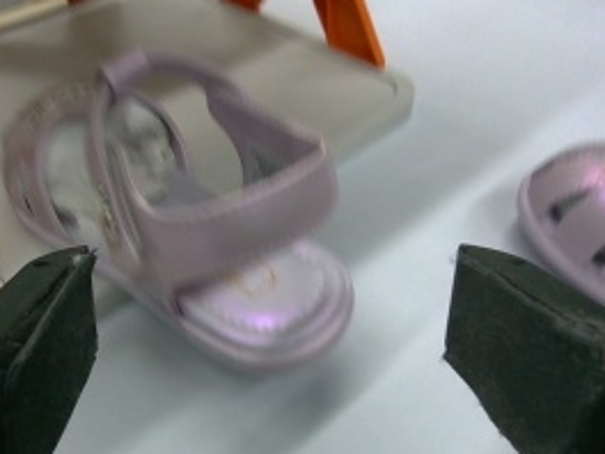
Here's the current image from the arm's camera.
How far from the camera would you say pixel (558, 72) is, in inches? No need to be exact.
13 in
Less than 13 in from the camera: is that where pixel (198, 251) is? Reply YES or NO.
YES
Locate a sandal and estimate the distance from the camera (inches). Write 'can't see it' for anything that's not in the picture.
(186, 218), 5 in
